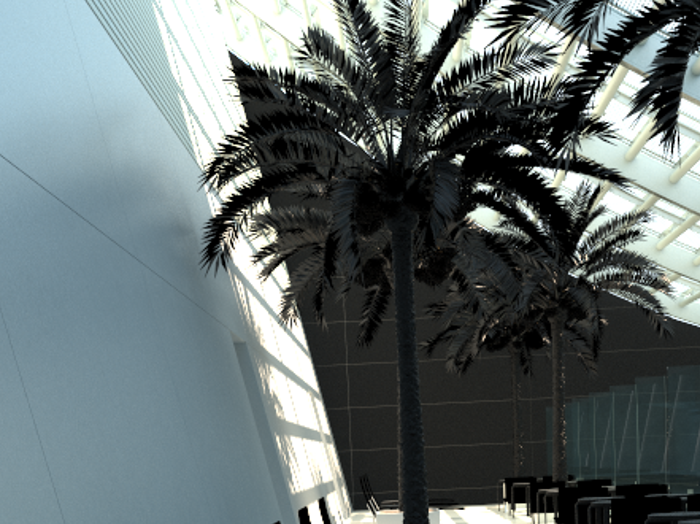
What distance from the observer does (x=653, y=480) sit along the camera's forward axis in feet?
77.3

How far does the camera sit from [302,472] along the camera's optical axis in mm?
23806

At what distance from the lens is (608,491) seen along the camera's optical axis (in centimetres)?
2395

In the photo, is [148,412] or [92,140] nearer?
[148,412]

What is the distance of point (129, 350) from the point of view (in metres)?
10.1

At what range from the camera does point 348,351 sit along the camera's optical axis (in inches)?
1606

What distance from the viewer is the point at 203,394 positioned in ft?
44.4

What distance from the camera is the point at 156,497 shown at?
9.28 m

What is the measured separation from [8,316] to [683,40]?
4926mm

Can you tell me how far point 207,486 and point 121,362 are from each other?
102 inches

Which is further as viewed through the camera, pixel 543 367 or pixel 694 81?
pixel 543 367

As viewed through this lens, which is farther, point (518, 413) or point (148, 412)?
point (518, 413)

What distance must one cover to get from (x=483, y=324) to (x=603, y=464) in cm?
390

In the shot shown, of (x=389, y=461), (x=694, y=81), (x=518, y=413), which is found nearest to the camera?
(x=694, y=81)

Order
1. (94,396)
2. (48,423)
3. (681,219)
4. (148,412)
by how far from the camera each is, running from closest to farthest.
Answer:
(48,423)
(94,396)
(148,412)
(681,219)

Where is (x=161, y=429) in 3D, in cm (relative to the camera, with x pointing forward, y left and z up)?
(1036, 141, -121)

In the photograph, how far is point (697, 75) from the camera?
22.4 meters

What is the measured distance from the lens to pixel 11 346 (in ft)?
22.2

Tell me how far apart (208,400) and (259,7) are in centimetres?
2272

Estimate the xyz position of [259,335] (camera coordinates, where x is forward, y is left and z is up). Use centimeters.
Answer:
(2295, 147, -117)

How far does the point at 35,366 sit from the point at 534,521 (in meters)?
20.8

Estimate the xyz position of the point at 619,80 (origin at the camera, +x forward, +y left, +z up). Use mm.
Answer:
(24361, -4421, 2847)

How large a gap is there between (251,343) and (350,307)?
20.1 metres
